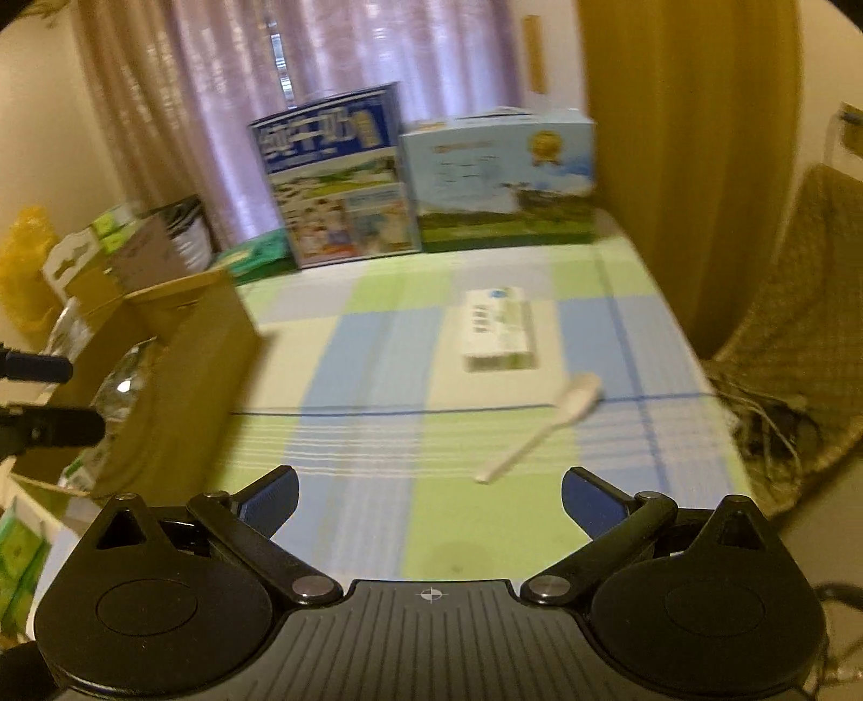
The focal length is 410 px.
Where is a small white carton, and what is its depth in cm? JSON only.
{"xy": [499, 332], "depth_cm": 44.2}
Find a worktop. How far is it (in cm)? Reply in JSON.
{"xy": [378, 345], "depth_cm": 50.0}
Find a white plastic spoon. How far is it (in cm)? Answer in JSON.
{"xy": [545, 432], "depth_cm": 37.0}
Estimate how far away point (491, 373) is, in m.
0.434
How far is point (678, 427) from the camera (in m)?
0.341
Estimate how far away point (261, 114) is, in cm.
126.2
